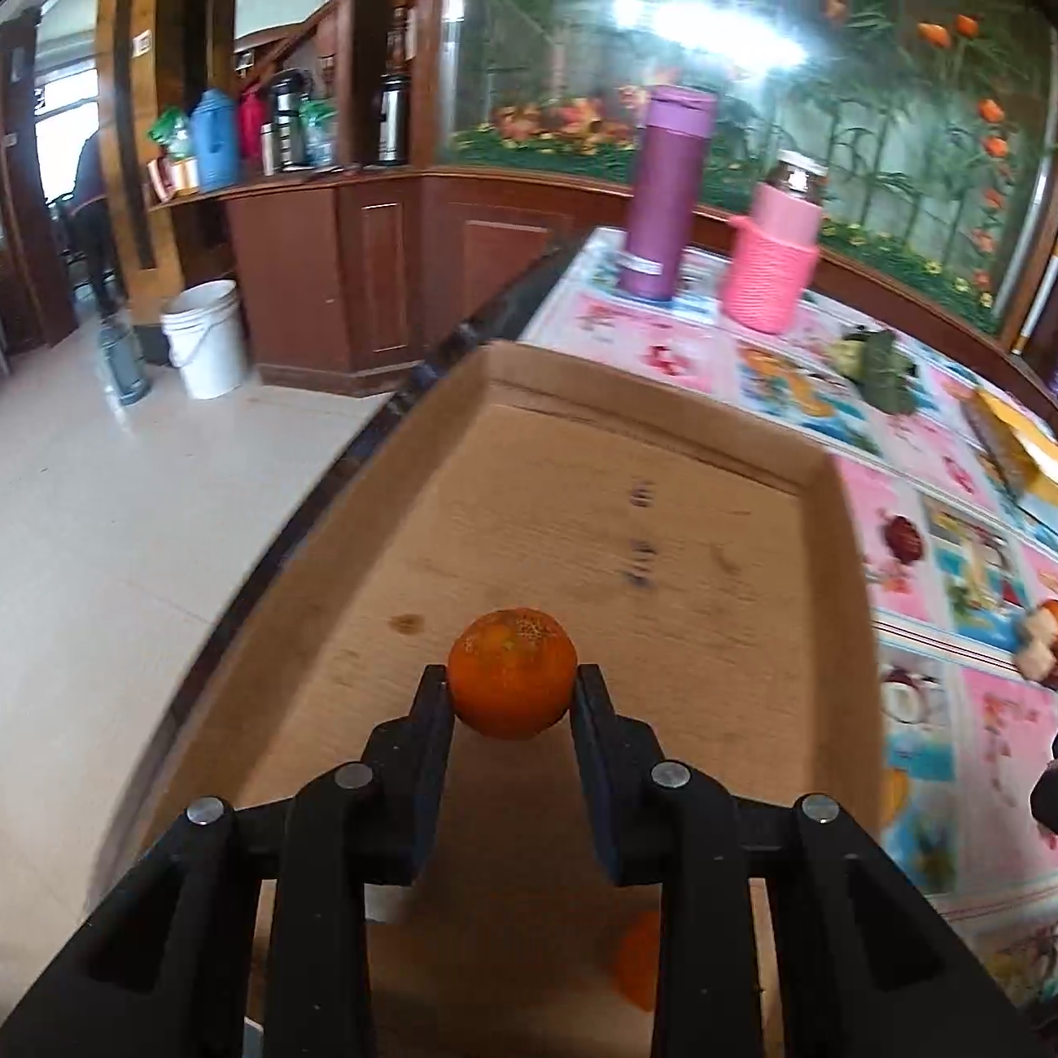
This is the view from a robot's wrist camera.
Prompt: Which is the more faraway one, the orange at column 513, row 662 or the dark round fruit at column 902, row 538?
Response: Of the orange at column 513, row 662 and the dark round fruit at column 902, row 538, the one farther from the camera is the dark round fruit.

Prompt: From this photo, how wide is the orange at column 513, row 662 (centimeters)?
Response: A gripper closing on the orange at column 513, row 662 needs an opening of about 2.9 cm.

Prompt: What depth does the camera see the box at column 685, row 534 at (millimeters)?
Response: In camera coordinates, the box at column 685, row 534 has a depth of 226 mm.

